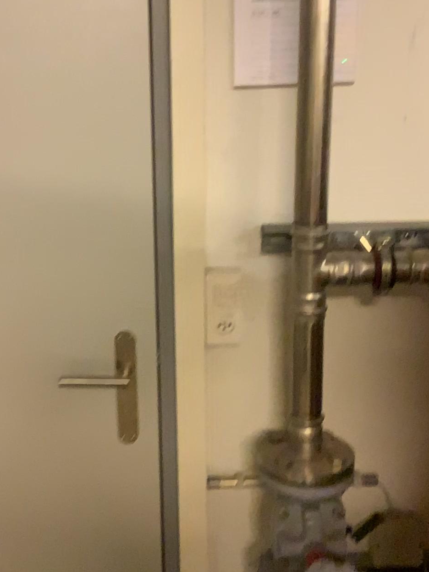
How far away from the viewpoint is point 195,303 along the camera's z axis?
1385 millimetres

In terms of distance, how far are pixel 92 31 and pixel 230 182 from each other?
1.18ft

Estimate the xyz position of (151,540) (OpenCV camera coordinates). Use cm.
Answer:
(-13, 53, 153)

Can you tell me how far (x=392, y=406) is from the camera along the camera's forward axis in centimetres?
149

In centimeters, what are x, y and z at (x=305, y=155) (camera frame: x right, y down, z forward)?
(14, -20, 113)

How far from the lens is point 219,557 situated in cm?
157

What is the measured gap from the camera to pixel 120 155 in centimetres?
132

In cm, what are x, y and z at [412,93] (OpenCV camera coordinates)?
(35, -35, 133)

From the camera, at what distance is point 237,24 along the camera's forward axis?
1283 mm

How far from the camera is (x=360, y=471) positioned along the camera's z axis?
152cm

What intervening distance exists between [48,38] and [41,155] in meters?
0.20

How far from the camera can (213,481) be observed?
1.51 metres

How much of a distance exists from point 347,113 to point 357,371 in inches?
19.7

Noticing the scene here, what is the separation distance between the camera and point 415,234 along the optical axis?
123 cm

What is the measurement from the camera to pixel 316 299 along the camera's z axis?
1.15 meters

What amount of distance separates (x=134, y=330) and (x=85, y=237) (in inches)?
7.9

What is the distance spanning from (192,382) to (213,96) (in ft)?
1.78

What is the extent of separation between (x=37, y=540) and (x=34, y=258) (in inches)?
23.6
